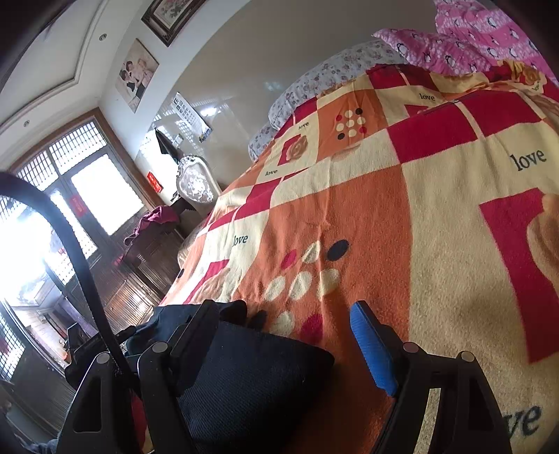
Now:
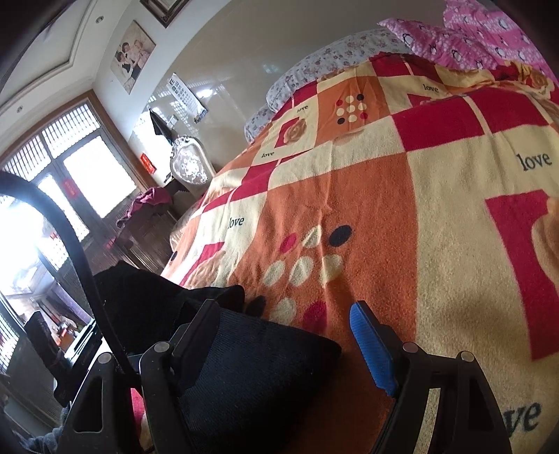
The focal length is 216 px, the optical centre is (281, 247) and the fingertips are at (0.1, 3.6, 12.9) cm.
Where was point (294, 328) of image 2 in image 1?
[292, 340]
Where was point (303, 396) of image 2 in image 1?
[296, 403]
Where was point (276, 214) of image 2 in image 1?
[278, 231]
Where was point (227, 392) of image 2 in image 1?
[225, 400]
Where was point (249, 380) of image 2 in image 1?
[246, 387]
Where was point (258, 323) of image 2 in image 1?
[257, 335]
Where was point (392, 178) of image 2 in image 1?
[388, 191]
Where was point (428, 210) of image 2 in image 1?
[422, 220]
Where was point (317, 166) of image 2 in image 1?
[315, 183]
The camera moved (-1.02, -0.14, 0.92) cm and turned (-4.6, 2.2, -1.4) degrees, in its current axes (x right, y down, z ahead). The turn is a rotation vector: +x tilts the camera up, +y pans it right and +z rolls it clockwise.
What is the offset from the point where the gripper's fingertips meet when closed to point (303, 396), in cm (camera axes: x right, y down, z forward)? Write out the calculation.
Same point in image 1: (296, 403)
Lens distortion: too large to triangulate
Depth by eye: about 11.1 cm
Right of the camera: about 1.4 cm
Down from the camera: about 9.3 cm
Offset = (right, down, depth) - fingertips = (1.4, 9.3, 11.1) - (0.1, 3.6, 12.9) = (1.3, 5.7, -1.8) cm
Between the fingers? no
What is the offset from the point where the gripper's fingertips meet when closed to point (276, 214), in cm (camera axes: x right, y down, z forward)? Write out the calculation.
Same point in image 1: (278, 231)
Lens distortion: small
With the camera's turn undone = (278, 231) rotated by (4.6, -2.2, 1.4) degrees = (270, 213)
Shift in x = 270 - 276 = -6 px, too small to triangulate
Depth by eye: about 34.6 cm
Right of the camera: about -0.7 cm
Down from the camera: about -5.4 cm
Offset = (right, down, depth) - fingertips = (-0.7, -5.4, 34.6) - (0.1, 3.6, 12.9) = (-0.8, -9.0, 21.7) cm
Between the fingers? no
